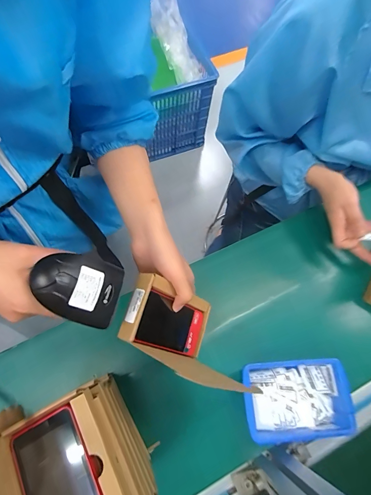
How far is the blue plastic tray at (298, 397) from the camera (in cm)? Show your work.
Endpoints: (244, 402), (352, 402)
Physical size ≈ 15.5 cm
Size in the image = 352 - 244 = 108 px
Focal length ≈ 300 px
Distance from the camera = focal length * physical size / size in the image = 300 * 15.5 / 108 = 43.1 cm
